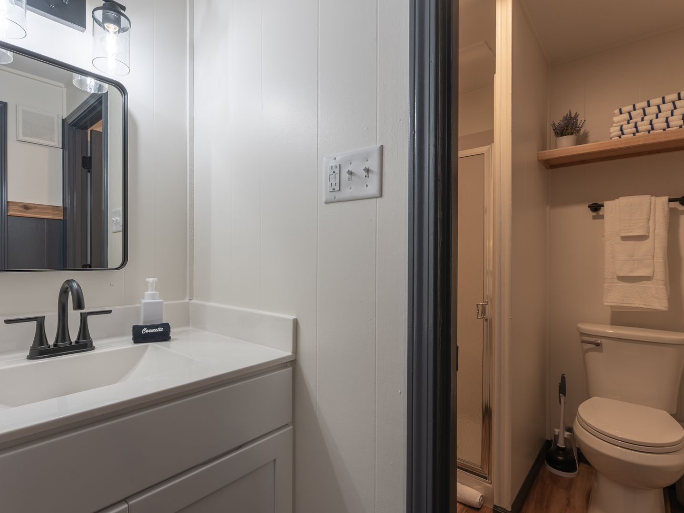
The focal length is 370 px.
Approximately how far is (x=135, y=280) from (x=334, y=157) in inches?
30.9

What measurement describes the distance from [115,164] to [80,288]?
1.44 feet

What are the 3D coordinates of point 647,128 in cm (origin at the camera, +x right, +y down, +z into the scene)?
(145, -61, 195)

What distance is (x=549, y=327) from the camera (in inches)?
94.5

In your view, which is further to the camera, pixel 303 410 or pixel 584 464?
pixel 584 464

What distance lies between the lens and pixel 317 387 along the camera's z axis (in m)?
0.96

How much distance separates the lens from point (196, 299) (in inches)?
51.7

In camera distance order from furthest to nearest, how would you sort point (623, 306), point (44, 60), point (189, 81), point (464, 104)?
1. point (464, 104)
2. point (623, 306)
3. point (189, 81)
4. point (44, 60)

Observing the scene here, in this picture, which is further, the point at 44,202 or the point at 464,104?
the point at 464,104

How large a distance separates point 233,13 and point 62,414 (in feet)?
4.04

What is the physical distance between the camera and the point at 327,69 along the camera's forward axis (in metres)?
0.96

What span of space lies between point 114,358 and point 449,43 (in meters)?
1.13

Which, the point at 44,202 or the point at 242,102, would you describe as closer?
the point at 44,202

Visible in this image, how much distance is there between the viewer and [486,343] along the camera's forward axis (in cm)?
184

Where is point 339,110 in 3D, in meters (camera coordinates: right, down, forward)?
(-0.01, -0.36, 0.93)

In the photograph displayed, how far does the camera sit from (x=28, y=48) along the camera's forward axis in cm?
94

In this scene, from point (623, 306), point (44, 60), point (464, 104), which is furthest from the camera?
point (464, 104)

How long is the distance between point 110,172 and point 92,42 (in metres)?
0.40

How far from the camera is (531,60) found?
2.03 metres

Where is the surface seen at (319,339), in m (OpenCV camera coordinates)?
(-0.06, 0.21, 0.96)

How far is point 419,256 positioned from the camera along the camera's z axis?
2.61ft

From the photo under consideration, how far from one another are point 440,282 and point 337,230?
28 cm

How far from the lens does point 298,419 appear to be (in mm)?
1004
